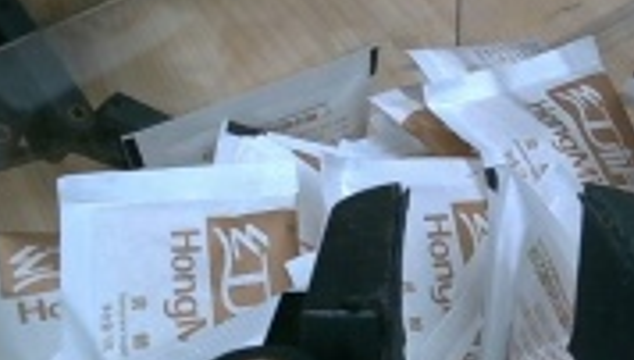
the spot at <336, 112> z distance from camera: 20.9 cm
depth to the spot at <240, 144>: 18.9 cm
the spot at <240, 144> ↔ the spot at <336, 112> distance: 3.2 cm
